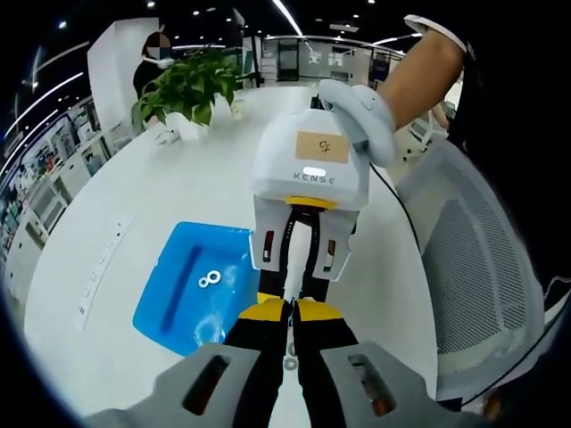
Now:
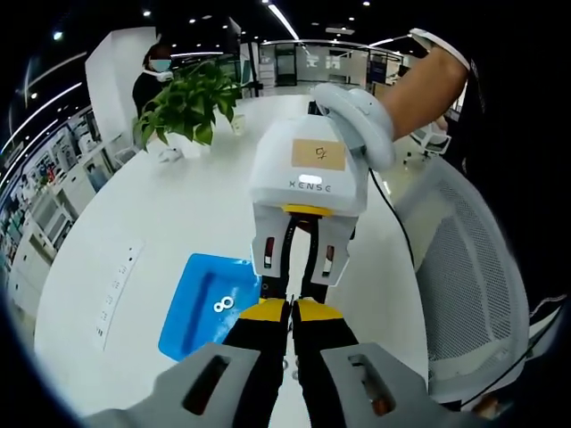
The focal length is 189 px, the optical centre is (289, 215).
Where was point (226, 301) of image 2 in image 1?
[212, 276]
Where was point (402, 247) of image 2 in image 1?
[405, 227]
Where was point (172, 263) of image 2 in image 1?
[160, 237]
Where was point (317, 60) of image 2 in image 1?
[319, 56]
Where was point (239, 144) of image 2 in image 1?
[238, 127]
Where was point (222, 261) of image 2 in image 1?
[211, 230]
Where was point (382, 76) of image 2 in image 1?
[384, 74]
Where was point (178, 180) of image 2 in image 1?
[174, 159]
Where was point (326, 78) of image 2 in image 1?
[329, 75]
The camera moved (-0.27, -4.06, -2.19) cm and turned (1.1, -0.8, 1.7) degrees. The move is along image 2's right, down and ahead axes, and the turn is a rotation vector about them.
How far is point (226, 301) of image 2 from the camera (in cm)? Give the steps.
Same point in image 1: (212, 276)
Lens distortion: too large to triangulate
Depth ≈ 26.1 cm
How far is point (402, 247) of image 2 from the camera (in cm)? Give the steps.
Same point in image 1: (405, 227)
Lens distortion: too large to triangulate
Depth ≈ 31.8 cm
